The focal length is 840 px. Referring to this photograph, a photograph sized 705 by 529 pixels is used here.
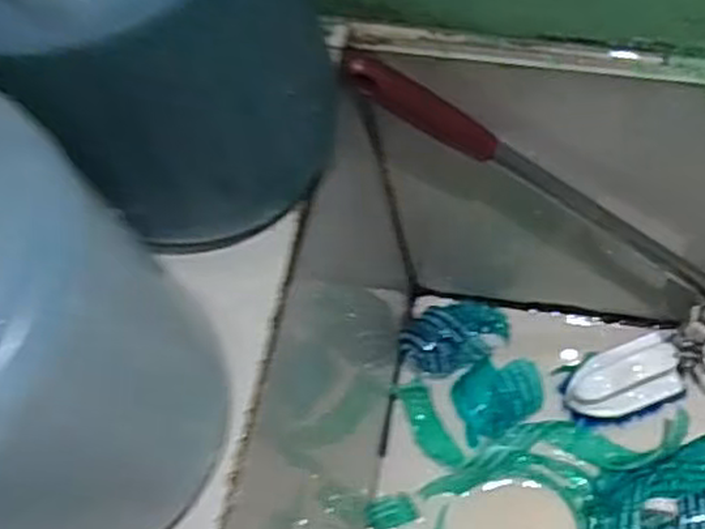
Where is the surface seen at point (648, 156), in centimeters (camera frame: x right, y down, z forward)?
(27.1, -9.9, 75.5)

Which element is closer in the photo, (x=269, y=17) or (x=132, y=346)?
(x=132, y=346)

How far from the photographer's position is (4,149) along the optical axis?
262mm

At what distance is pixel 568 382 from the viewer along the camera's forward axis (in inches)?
28.86

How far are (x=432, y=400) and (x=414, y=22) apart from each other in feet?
1.24

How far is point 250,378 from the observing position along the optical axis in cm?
41.4

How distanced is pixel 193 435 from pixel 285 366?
0.40 m

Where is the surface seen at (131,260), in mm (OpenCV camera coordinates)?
(-80, -1, 323)

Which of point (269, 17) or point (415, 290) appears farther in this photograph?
point (415, 290)

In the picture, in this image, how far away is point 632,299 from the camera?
75.8 cm

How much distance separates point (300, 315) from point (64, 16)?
51.2 centimetres

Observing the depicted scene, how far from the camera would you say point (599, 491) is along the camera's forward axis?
27.36 inches

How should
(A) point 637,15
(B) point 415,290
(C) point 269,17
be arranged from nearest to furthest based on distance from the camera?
(C) point 269,17 < (A) point 637,15 < (B) point 415,290

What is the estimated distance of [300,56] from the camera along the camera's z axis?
38.5 centimetres

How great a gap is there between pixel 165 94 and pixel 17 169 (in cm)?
8.1

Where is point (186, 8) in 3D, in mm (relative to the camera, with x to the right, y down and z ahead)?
(-55, -86, 303)

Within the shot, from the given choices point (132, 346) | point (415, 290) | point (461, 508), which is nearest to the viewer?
point (132, 346)

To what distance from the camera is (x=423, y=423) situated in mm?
759

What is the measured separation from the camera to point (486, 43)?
0.47 metres

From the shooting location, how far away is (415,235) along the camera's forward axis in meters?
0.79

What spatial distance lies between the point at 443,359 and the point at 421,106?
0.999 ft

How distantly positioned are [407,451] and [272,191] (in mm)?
388

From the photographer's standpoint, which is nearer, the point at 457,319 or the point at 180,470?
the point at 180,470
